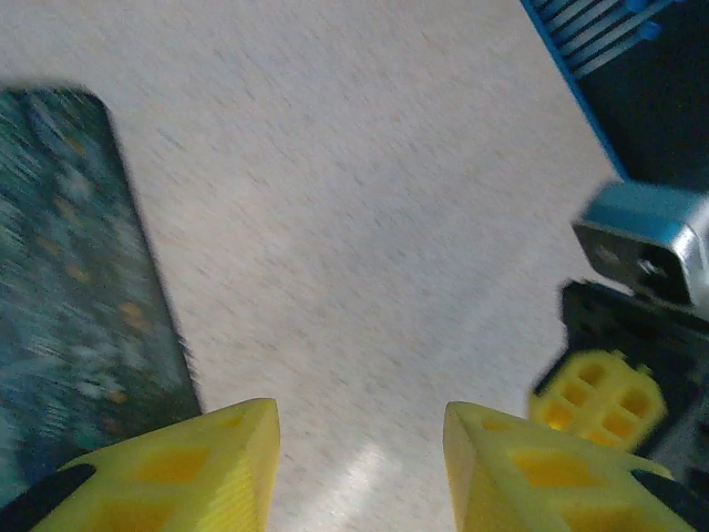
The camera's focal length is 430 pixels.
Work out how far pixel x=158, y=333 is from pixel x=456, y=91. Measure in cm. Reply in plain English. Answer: Looks like 38.2 cm.
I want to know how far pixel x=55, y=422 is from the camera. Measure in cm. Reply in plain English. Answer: The camera is 14.5 cm from pixel x=55, y=422.
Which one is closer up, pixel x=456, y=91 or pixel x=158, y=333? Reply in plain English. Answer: Pixel x=158, y=333 is the nearer one.
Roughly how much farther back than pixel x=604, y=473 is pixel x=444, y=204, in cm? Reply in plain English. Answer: Something like 32.9 cm.
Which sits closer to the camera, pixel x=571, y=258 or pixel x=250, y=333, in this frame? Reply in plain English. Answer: Pixel x=250, y=333 is closest.
